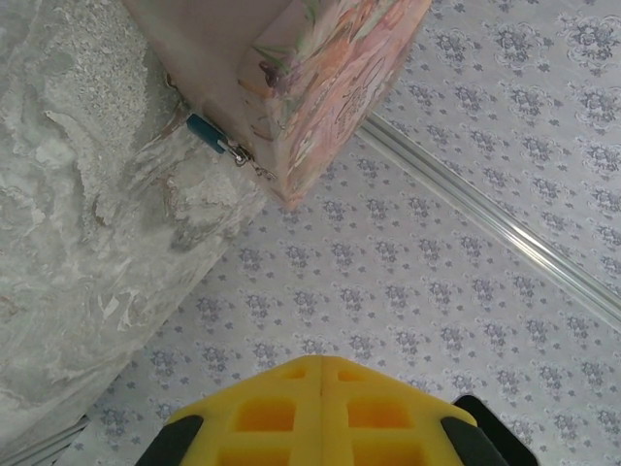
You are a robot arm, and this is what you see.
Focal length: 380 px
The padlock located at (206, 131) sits 9.9 inches from the camera.
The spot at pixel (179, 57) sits 7.0 inches from the camera.
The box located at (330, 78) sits 7.9 inches from the camera.
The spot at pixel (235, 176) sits 17.3 inches from the camera.
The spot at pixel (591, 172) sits 21.7 inches from the camera.
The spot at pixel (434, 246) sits 29.7 inches from the camera.
